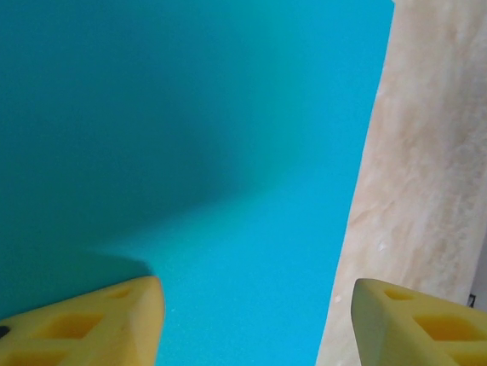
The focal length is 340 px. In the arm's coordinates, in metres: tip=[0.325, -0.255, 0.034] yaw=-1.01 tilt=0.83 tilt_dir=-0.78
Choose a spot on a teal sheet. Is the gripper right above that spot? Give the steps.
Teal sheet: pixel (200, 135)
Spot straight below the gripper: (207, 265)
Gap right in the image ≈ 0.000 m
Gap up in the image ≈ 0.041 m
Image right, in the arm's axes = (cos(yaw), sin(yaw)) = (cos(-1.01), sin(-1.01)) = (0.532, -0.847)
Image up, in the arm's axes = (-sin(yaw), cos(yaw)) = (0.847, 0.532)
Move = gap right × image right + gap up × image up = 0.000 × (0.532, -0.847) + 0.041 × (0.847, 0.532) = (0.035, 0.022) m
New position = tip + move = (0.325, -0.255) + (0.035, 0.022) = (0.360, -0.233) m
Length of the move = √(0.035² + 0.022²) = 0.041 m
Lined up (within 0.02 m)? 0.041 ≥ 0.02, so no
